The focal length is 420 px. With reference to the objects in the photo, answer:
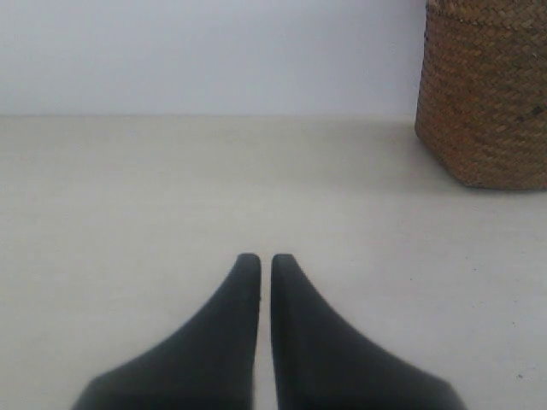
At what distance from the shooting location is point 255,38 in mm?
578

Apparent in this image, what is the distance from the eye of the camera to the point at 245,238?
0.416 m

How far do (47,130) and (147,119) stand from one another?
0.464ft

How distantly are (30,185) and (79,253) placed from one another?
0.155 metres

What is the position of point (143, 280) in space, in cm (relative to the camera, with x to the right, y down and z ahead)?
(-11.2, 8.2, 36.8)

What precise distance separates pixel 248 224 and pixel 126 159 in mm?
213

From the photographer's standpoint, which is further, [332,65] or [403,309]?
[332,65]

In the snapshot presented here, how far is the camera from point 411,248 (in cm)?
40.4

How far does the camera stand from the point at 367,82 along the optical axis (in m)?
0.617

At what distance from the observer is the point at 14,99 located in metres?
0.635

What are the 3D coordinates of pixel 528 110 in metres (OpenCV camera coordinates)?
(0.253, -0.074, 0.420)

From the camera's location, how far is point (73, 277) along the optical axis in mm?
372

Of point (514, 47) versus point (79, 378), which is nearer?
point (79, 378)

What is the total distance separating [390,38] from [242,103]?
22.8 centimetres

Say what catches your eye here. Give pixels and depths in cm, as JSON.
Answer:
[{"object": "basket", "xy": [486, 95], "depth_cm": 42.9}]

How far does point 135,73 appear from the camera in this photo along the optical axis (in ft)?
1.992

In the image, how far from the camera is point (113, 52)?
58.9 cm

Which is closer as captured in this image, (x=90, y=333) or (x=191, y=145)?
(x=90, y=333)
